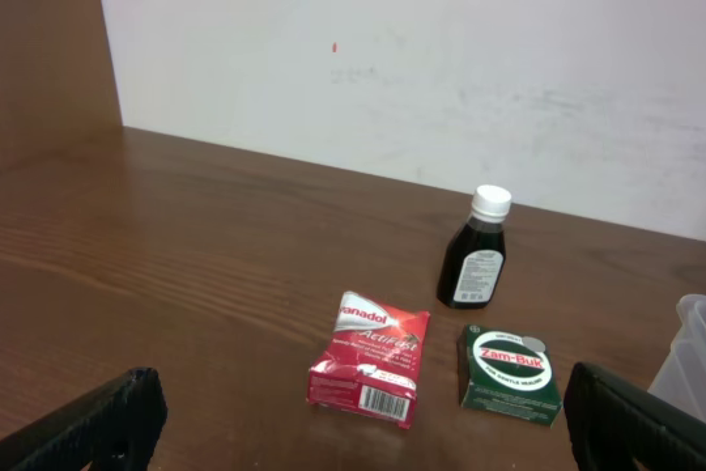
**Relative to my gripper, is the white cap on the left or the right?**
For alignment with the white cap, the direction of travel is right.

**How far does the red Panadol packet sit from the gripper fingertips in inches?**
The distance separating the red Panadol packet from the fingertips is 7.1 in.

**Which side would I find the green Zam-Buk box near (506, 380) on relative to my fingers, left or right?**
Horizontally, the green Zam-Buk box is offset from the gripper to the right.

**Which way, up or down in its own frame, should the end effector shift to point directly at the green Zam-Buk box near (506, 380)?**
For pointing at the green Zam-Buk box near (506, 380), the required vertical shift in the end effector's frame is down.

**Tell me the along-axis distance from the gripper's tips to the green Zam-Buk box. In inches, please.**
In the gripper's forward direction, the gap from the tips to the green Zam-Buk box measures 5.7 in.

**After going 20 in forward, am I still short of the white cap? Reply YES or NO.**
NO

